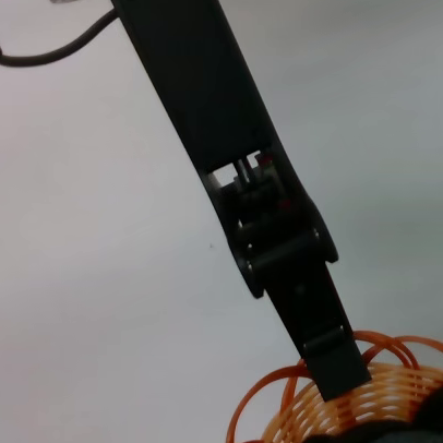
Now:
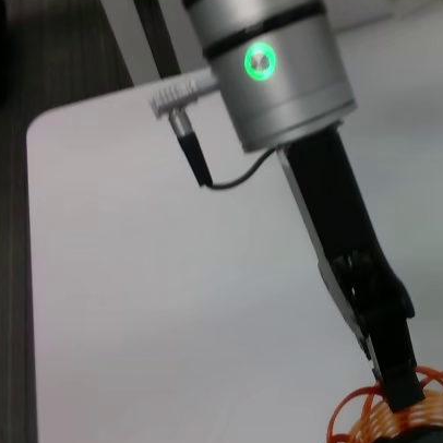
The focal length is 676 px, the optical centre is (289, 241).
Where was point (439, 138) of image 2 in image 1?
[395, 26]
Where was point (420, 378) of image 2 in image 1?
[363, 348]
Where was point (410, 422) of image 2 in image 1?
[354, 409]
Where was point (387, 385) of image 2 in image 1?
[312, 364]
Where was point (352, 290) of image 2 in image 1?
[239, 223]
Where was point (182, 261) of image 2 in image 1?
[75, 201]
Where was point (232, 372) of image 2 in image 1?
[143, 339]
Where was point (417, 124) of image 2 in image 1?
[367, 11]
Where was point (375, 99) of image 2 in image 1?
out of view
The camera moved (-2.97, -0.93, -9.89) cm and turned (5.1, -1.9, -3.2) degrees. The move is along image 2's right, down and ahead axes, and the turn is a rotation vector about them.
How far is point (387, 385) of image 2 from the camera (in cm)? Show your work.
Match in image 1: (312, 364)
Lens distortion: small
With the camera's turn undone = (312, 364) rotated by (-5.1, 1.9, 3.2) degrees = (326, 429)
Shift in x = 326 - 387 = -61 px
Pixels from centre = 326 - 289 = 37 px
Depth = (focal length * move right - pixels from centre * move ahead) / shift = (676 * (-2.97) - 37 * (-9.89)) / (-61) = (-2007.72 - (-365.93)) / (-61) = -1641.79 / (-61) = 26.9 cm
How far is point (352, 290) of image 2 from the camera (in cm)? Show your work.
Match in image 1: (239, 223)
Lens distortion: small
With the camera's turn undone = (239, 223) rotated by (-5.1, 1.9, 3.2) degrees = (261, 281)
Shift in x = 261 - 352 = -91 px
Pixels from centre = 261 - 289 = -28 px
Depth = (focal length * move right - pixels from centre * move ahead) / shift = (676 * (-2.97) - (-28) * (-9.89)) / (-91) = (-2007.72 - 276.92) / (-91) = -2284.64 / (-91) = 25.1 cm
